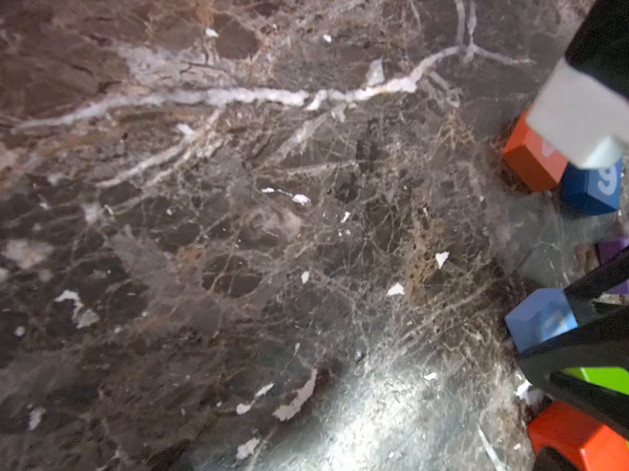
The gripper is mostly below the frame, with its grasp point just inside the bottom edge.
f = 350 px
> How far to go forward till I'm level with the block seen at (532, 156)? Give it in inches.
4.4
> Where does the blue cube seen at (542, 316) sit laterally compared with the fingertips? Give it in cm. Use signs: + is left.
-8.4
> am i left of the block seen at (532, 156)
Yes
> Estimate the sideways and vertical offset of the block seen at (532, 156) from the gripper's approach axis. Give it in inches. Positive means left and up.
(-3.3, 2.3)
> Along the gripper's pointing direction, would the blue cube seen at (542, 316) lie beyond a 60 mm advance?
Yes
